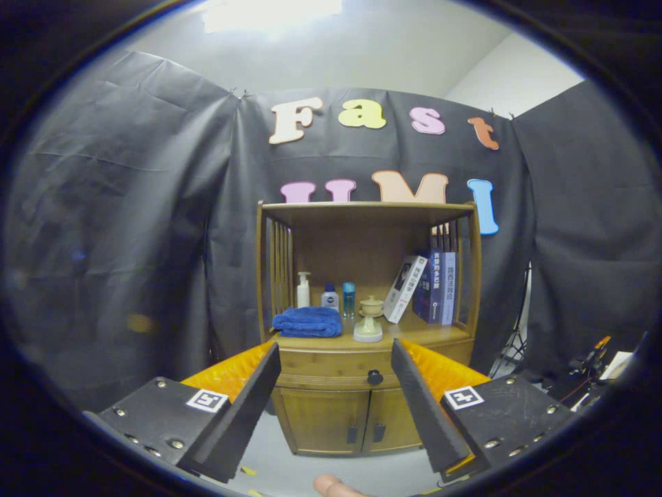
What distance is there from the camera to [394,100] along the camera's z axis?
0.978m

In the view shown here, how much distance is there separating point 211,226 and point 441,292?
91.3 centimetres

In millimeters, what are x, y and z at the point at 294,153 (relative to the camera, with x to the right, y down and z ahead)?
(-166, -496, 939)

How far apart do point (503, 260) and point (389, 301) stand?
26.17 inches

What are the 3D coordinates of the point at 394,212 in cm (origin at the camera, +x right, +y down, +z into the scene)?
(17.1, -11.1, 58.8)

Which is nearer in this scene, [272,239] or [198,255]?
[272,239]

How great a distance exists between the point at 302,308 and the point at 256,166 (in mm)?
741

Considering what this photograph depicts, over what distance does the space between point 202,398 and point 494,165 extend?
141.7 cm

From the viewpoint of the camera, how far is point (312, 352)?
488 millimetres

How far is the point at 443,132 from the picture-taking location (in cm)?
94.6

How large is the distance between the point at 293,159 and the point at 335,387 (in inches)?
39.09

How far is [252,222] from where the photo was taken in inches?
35.80

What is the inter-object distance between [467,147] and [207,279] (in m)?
1.458

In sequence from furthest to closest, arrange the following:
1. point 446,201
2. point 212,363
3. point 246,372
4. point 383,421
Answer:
point 446,201 > point 212,363 > point 383,421 > point 246,372

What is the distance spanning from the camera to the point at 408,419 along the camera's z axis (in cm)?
45.5

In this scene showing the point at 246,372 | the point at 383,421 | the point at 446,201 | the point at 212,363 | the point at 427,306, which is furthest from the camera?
the point at 446,201

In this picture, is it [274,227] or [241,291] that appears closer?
[274,227]

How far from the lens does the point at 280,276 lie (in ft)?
2.231

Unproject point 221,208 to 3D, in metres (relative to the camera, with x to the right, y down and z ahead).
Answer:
(-0.467, -0.201, 0.875)

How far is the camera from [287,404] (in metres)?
0.481

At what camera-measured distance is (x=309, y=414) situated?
476 millimetres

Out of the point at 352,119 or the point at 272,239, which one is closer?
the point at 272,239

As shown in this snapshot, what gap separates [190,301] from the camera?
0.748 m
